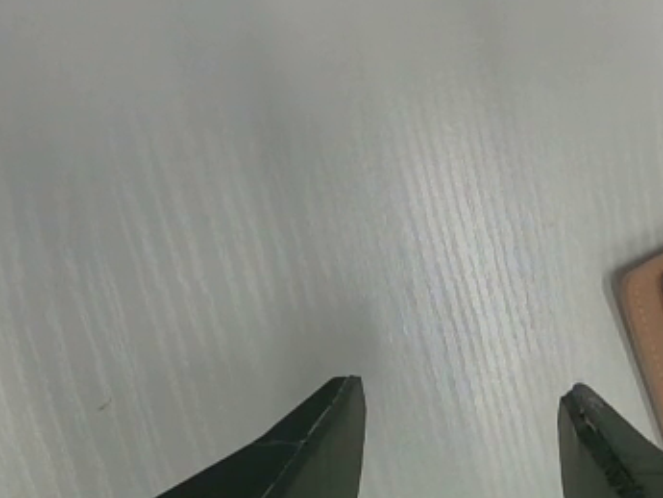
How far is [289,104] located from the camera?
18.5 centimetres

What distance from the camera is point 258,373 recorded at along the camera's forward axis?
185mm

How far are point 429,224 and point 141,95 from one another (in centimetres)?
7.4

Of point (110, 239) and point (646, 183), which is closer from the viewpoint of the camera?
point (110, 239)

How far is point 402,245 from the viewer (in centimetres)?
19.2

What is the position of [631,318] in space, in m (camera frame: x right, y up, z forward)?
(0.084, -0.019, 0.201)

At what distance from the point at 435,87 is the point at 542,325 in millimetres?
70

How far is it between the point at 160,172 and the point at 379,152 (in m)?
0.05

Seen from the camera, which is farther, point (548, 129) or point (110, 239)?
point (548, 129)

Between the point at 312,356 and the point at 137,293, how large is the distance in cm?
4.3

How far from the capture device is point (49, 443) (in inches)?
6.95

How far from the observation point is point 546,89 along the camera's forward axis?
19.8 centimetres

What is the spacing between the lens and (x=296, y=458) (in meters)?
0.10

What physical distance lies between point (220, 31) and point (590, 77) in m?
0.10

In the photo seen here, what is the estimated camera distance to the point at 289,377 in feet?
0.61

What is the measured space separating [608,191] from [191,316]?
11.6 centimetres

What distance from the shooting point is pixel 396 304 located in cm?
19.2

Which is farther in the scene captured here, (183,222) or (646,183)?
(646,183)

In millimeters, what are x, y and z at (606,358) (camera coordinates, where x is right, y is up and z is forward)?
(78, -31, 205)

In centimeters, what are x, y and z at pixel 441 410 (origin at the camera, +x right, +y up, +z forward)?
(2.9, -4.3, 19.5)

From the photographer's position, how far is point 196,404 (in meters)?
0.18
